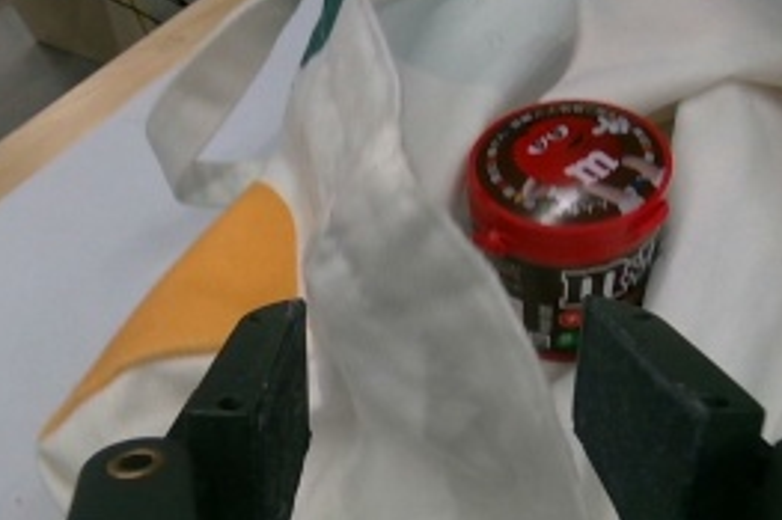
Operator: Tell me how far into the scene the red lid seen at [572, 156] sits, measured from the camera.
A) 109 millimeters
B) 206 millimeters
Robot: B
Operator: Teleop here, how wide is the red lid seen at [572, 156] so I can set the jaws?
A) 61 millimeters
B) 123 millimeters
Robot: A
